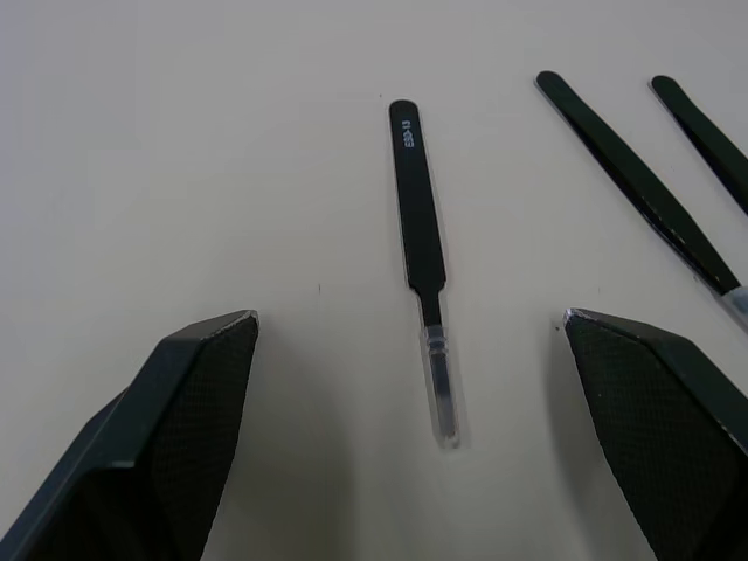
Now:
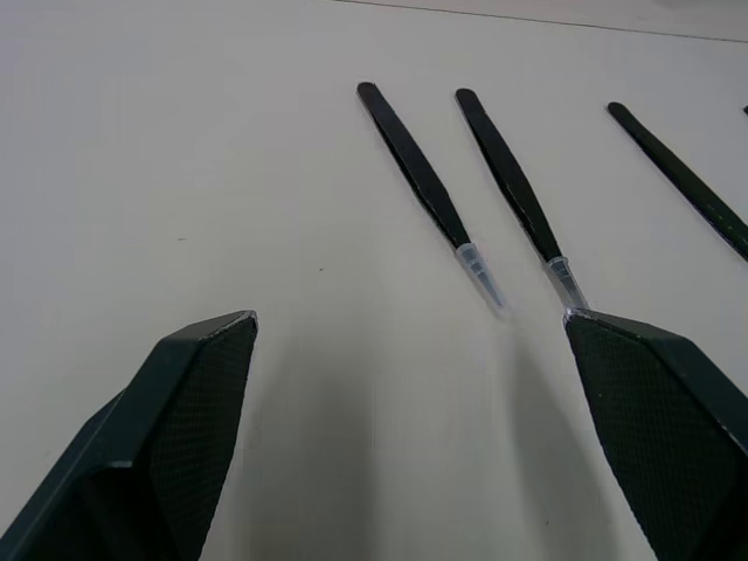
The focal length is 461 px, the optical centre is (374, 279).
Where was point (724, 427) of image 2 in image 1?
on the gripper
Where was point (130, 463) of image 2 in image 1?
on the gripper
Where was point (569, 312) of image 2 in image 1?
on the gripper
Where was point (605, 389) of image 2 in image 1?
on the gripper
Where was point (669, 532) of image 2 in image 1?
on the gripper
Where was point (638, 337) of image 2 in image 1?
on the gripper
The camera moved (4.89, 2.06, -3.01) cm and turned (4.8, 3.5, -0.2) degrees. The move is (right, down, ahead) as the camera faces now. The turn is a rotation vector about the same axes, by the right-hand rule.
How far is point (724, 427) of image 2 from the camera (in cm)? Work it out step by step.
Match in image 1: it moves with the camera, so can't triangulate
Depth ≈ 5.8 cm
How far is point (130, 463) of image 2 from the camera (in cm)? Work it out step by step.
Match in image 1: it moves with the camera, so can't triangulate
Depth ≈ 5.5 cm
